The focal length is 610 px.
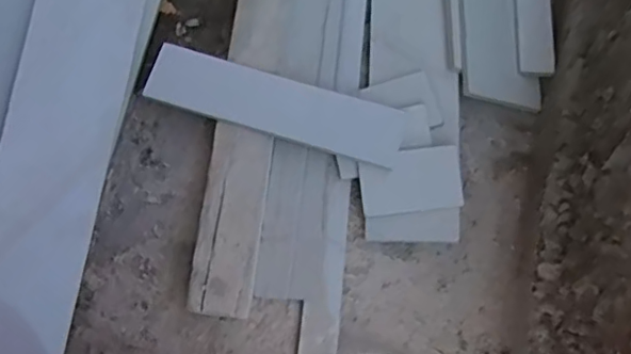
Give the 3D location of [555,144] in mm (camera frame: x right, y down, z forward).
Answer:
(223, -30, 569)

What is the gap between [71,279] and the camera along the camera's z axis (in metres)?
0.57

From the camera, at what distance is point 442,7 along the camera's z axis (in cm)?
63.1

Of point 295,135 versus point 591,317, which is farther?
point 295,135

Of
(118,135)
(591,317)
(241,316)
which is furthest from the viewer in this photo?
(118,135)

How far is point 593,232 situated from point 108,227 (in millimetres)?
430

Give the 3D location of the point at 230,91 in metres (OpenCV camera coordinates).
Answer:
(-0.082, -0.083, 0.593)

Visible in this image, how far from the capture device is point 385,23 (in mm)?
648

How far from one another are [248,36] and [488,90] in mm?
246

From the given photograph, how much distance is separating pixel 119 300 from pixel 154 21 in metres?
0.28

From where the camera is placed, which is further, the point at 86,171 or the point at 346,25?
the point at 346,25

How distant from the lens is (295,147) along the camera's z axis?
59.9 centimetres

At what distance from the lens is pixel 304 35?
63.2 cm

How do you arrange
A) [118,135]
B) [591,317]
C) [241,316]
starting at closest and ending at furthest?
1. [591,317]
2. [241,316]
3. [118,135]

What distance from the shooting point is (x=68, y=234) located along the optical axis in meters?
0.57

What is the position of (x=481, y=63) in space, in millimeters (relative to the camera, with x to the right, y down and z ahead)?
(166, -114, 614)

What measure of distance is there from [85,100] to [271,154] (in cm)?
18.2

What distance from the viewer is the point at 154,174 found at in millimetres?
608

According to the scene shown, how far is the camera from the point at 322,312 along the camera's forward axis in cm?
56.9

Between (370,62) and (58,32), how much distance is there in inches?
11.98

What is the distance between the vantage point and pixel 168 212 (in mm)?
598

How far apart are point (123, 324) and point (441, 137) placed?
13.68 inches

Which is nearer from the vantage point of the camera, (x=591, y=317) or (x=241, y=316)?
(x=591, y=317)
